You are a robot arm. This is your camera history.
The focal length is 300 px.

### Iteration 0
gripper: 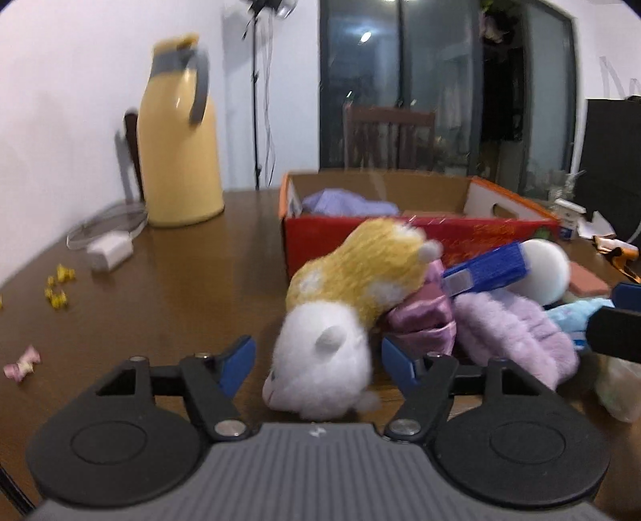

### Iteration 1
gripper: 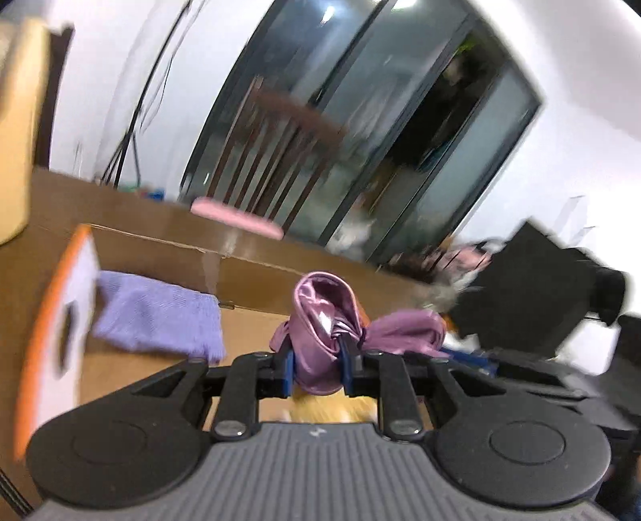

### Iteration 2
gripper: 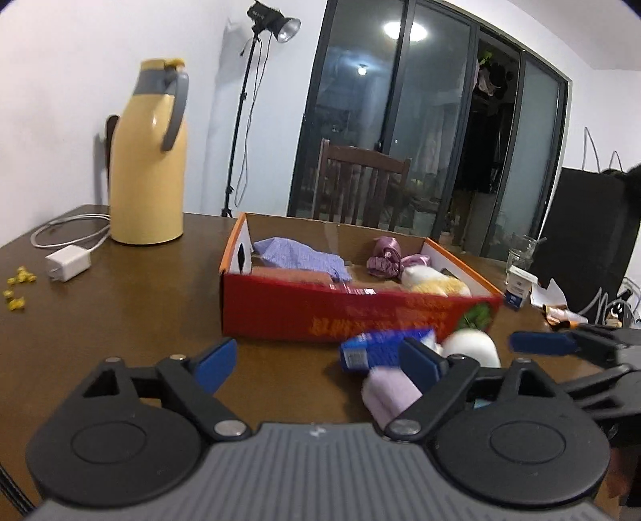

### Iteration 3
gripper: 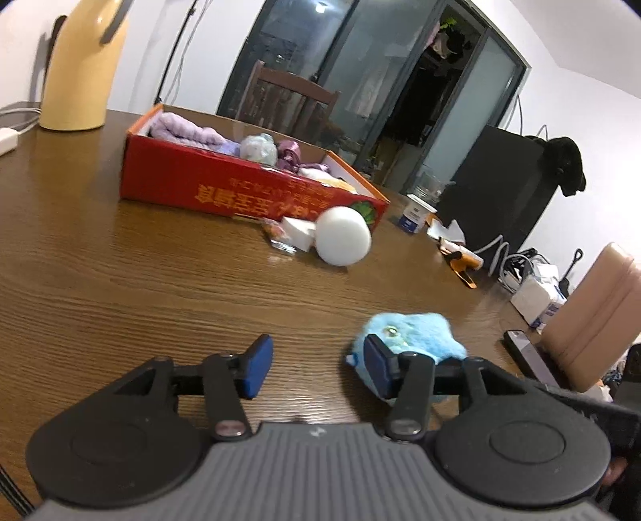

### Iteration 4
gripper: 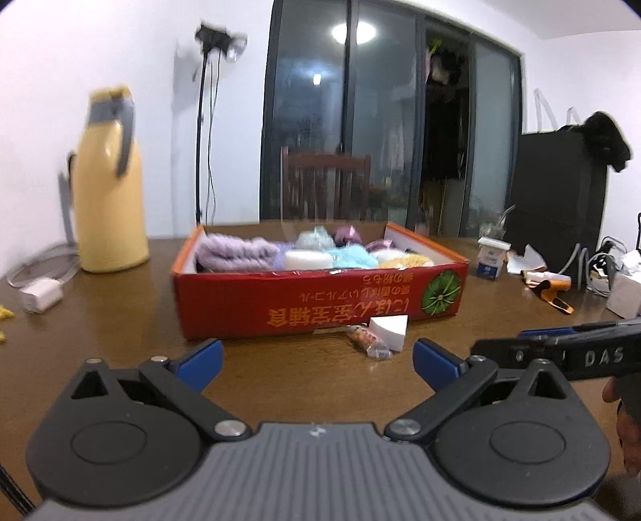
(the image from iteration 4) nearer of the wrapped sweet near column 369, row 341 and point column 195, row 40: wrapped sweet near column 369, row 341
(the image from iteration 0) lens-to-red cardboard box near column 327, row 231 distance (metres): 0.248
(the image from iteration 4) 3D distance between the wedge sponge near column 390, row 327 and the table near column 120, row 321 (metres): 0.300
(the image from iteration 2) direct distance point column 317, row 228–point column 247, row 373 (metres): 0.293
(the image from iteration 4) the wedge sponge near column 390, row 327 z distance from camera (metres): 0.286
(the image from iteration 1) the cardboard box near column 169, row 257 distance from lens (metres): 0.289
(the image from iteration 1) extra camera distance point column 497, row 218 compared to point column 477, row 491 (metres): 2.414
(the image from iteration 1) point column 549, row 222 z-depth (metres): 2.161
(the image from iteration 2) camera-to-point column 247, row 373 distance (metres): 0.242
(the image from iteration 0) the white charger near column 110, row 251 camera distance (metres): 0.307
